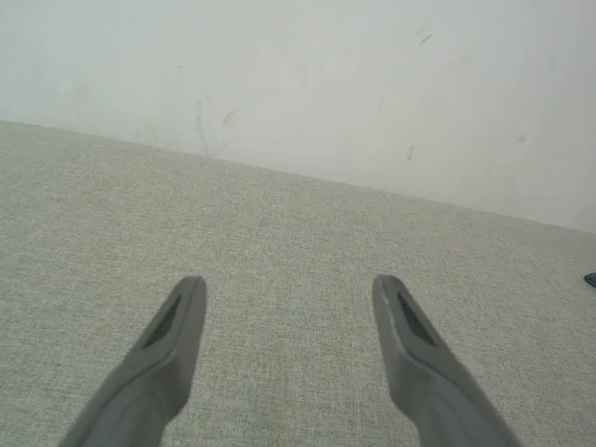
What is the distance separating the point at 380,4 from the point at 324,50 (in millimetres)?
74

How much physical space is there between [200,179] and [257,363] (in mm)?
197

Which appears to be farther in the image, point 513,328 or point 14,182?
point 14,182

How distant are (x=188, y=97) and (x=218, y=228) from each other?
283 mm

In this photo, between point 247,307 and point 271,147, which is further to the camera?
point 271,147

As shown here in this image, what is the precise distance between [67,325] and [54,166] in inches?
6.98

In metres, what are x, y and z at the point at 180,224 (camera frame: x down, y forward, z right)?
(0.001, 0.283, -0.078)

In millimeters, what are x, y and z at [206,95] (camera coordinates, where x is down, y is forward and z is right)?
(-152, 508, -110)

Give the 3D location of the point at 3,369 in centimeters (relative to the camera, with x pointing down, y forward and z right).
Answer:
(6.1, 17.4, -12.2)

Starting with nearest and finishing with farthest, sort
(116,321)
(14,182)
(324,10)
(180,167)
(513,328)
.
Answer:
(116,321)
(513,328)
(14,182)
(180,167)
(324,10)

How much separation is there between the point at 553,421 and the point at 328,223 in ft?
0.60

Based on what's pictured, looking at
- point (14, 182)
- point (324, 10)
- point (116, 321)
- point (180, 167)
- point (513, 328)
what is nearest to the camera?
point (116, 321)

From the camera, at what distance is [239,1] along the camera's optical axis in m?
0.45

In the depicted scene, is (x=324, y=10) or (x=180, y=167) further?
(x=324, y=10)

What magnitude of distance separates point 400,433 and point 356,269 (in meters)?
0.11

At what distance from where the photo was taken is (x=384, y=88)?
49.0 cm

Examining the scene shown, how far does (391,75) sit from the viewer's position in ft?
1.58

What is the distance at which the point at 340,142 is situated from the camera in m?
0.53

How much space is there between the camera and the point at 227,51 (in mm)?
477

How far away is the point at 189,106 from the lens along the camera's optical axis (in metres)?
0.52

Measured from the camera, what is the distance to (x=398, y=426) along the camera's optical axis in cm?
18.4

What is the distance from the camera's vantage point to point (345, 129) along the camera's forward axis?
522 millimetres

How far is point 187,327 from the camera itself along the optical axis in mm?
86
